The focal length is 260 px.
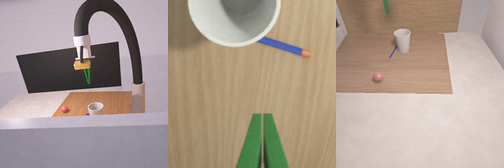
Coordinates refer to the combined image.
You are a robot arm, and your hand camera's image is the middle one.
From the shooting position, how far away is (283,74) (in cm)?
31.2

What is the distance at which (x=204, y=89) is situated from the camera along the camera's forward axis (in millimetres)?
325

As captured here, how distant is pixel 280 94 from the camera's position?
1.059 feet

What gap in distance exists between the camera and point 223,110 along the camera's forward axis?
0.335 metres

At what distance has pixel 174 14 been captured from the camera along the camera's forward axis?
288 mm

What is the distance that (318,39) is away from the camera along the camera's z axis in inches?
11.51

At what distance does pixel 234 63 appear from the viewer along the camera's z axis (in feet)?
1.012
